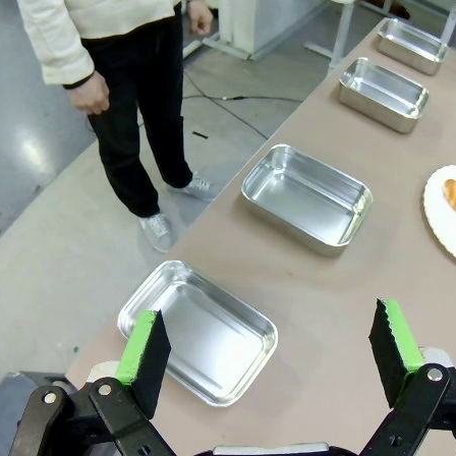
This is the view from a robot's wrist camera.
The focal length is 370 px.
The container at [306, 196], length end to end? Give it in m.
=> close to 0.187 m
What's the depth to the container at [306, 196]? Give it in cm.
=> 59.9 cm.
